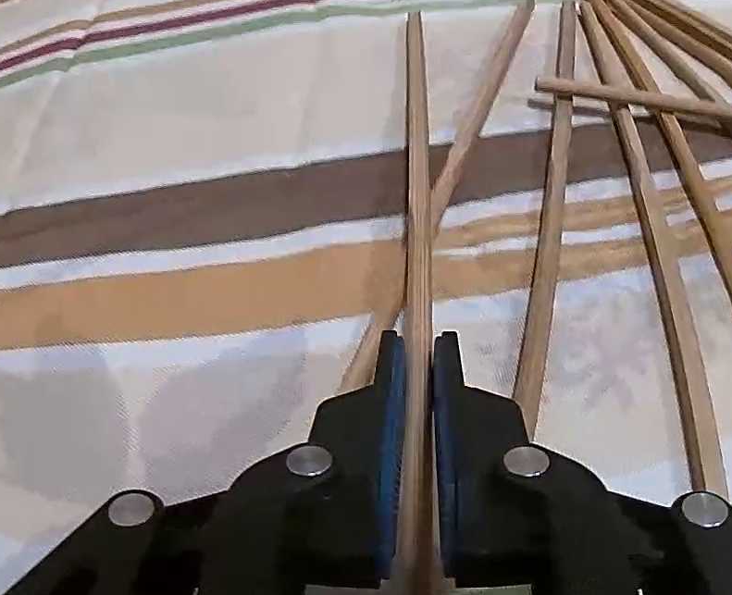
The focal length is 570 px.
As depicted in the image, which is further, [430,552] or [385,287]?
[385,287]

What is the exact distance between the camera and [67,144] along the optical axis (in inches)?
8.12

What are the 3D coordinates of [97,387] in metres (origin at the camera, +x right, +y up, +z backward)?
(-0.075, -0.027, -0.147)

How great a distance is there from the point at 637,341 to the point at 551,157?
7.0cm

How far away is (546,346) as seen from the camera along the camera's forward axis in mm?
142

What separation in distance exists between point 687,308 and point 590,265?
32mm

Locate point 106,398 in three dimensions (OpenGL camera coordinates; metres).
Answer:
(-0.072, -0.030, -0.145)

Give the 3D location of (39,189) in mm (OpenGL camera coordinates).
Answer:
(-128, 37, -193)

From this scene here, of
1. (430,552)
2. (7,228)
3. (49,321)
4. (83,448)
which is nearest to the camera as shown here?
(430,552)

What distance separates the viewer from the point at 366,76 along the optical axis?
0.21 metres

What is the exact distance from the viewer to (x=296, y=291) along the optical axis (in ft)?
0.53

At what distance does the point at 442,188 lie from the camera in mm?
176

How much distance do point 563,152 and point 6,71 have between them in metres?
0.28

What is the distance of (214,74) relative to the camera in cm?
22.3

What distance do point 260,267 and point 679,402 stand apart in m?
0.12

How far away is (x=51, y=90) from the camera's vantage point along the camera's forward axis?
0.23 meters

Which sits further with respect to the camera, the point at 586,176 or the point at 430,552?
the point at 586,176

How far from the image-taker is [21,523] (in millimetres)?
125

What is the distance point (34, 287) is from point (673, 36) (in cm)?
28.7

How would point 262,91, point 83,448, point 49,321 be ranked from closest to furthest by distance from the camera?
point 83,448, point 49,321, point 262,91

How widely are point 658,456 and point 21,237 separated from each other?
212 mm

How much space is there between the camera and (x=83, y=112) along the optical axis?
0.22 metres

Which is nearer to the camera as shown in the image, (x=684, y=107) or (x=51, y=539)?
(x=51, y=539)
